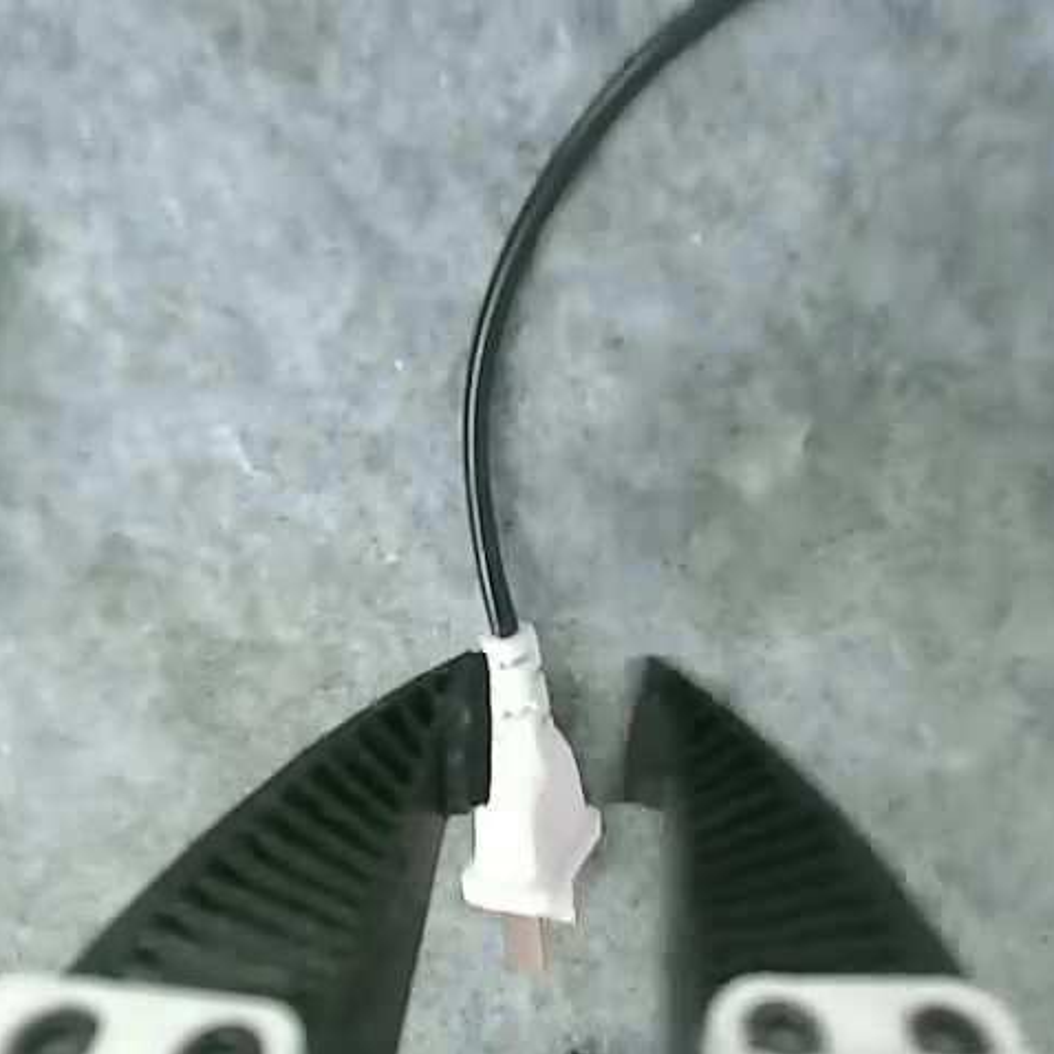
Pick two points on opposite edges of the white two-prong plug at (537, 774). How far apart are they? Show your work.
Real size ≈ 3.8 cm
Edges: (526, 915), (546, 677)
Apparent size = sqrt((546 - 526)^2 + (915 - 677)^2) = 239 px
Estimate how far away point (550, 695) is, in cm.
15.4
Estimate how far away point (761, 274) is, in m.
0.128
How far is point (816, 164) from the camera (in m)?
0.123
